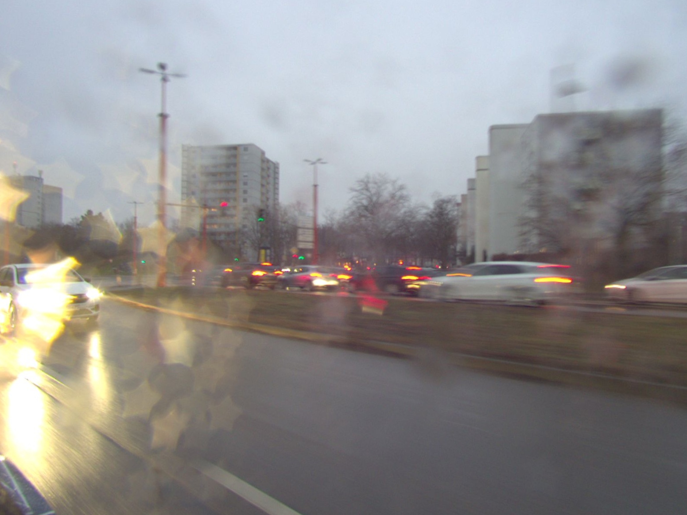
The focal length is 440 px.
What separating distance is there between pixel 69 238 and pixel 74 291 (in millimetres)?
1398

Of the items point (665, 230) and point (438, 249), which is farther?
point (438, 249)

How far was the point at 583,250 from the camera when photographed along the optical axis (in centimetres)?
3597

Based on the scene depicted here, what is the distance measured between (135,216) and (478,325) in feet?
262

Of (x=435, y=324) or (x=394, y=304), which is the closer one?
(x=435, y=324)

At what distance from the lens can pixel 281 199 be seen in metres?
43.0

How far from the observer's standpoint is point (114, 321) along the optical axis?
11.9 m

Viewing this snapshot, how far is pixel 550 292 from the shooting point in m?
12.9

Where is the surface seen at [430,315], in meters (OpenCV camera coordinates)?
(2.42, 1.55, 12.16)

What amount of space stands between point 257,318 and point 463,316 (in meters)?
5.33

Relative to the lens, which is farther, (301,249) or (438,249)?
(438,249)

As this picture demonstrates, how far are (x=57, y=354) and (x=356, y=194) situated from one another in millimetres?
61513

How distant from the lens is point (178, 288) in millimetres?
25076

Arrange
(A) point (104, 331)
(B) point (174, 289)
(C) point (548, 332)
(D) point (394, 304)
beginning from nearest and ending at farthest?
1. (C) point (548, 332)
2. (A) point (104, 331)
3. (D) point (394, 304)
4. (B) point (174, 289)

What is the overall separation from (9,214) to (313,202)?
42.0 meters

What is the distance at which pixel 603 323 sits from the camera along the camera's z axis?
31.7 feet

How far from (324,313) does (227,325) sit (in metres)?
3.17

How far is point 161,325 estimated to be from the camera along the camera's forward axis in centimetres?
1068

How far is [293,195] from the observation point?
141ft

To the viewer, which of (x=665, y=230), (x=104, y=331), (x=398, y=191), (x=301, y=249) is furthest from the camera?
(x=398, y=191)

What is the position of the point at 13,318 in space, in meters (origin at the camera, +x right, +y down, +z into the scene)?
(-7.97, 1.44, 11.01)

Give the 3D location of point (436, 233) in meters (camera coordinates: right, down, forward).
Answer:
(10.77, -2.71, 50.68)

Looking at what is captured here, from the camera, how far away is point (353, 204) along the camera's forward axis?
225ft
